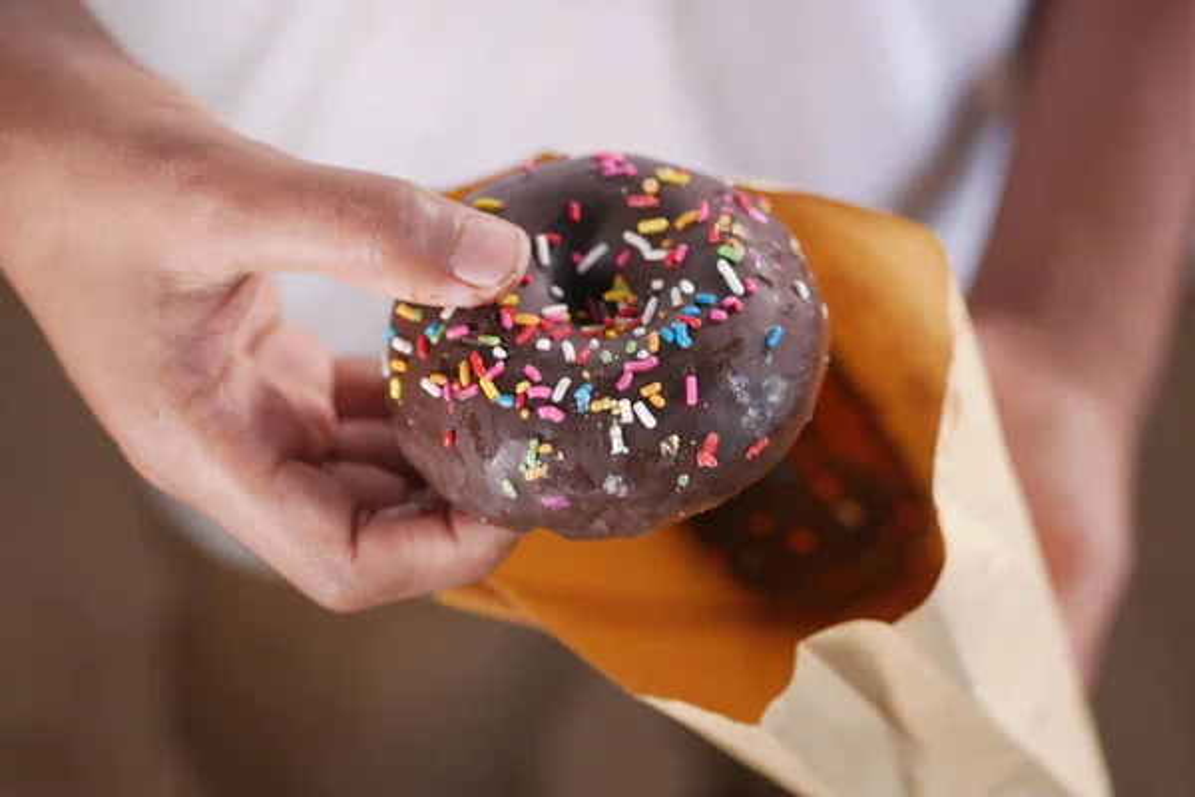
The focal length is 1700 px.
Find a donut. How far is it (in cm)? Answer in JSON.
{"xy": [614, 353], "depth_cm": 30.2}
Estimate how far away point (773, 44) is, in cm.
39.1
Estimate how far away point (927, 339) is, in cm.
35.3
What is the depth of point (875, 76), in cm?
39.7
